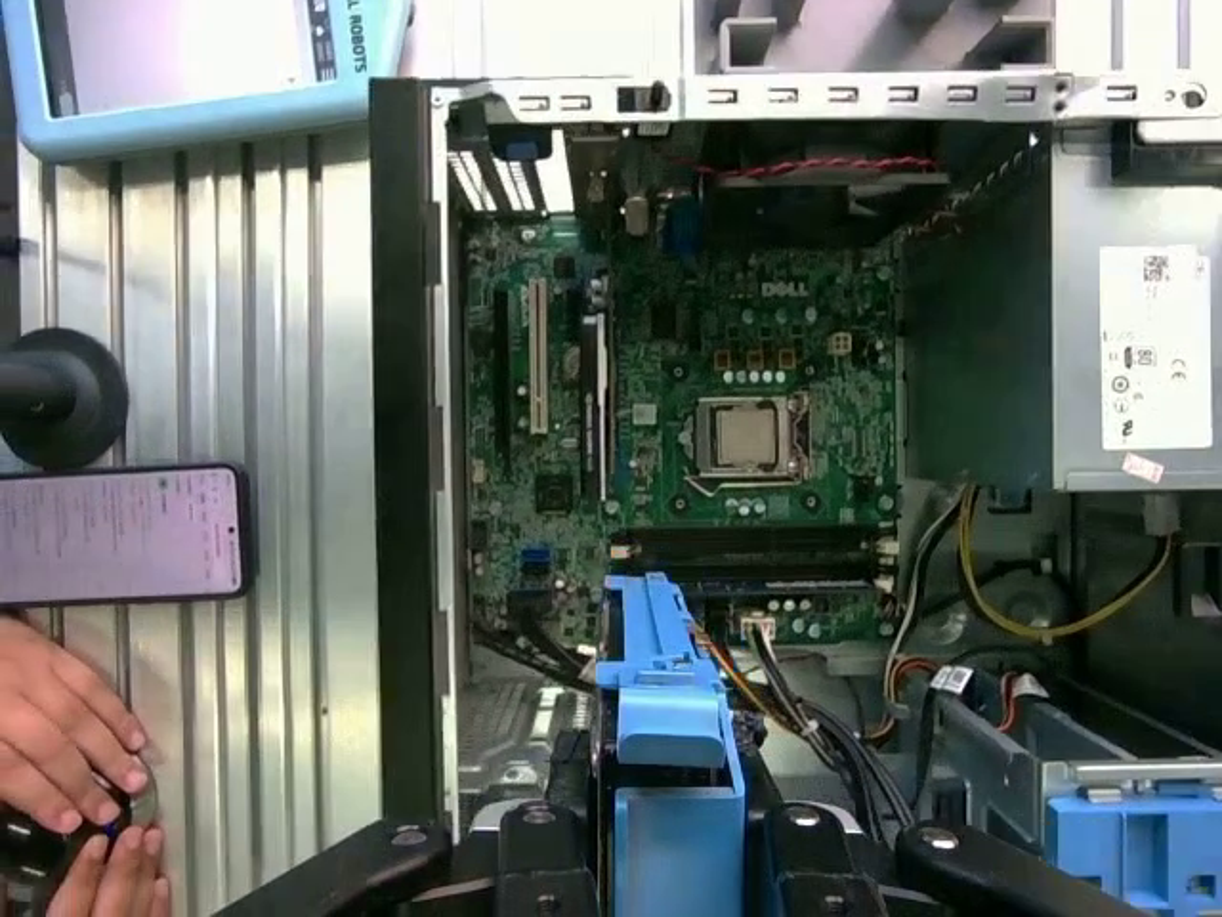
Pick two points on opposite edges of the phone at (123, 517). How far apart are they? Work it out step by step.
True size ≈ 7.8 cm
Edges: (122, 468), (127, 602)
Size in the image = √((127 − 122)² + (602 − 468)²) = 134 px
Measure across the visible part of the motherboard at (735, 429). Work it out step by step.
True size ≈ 24.3 cm
Edges: (469, 431), (895, 428)
Size in the image = √((895 − 469)² + (431 − 428)²) = 426 px
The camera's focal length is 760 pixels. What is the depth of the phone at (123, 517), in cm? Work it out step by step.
Distance = focal length × true size / size in the image = 760 × 7.8 / 134 = 44.2 cm
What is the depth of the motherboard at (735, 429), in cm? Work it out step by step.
Distance = focal length × true size / size in the image = 760 × 24.3 / 426 = 43.4 cm
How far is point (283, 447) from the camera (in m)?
0.45
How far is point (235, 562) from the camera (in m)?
0.43
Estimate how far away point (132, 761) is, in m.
0.44
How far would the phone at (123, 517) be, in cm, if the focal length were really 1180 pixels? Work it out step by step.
Distance = focal length × true size / size in the image = 1180 × 7.8 / 134 = 68.7 cm
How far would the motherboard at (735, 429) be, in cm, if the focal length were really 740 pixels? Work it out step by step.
Distance = focal length × true size / size in the image = 740 × 24.3 / 426 = 42.2 cm
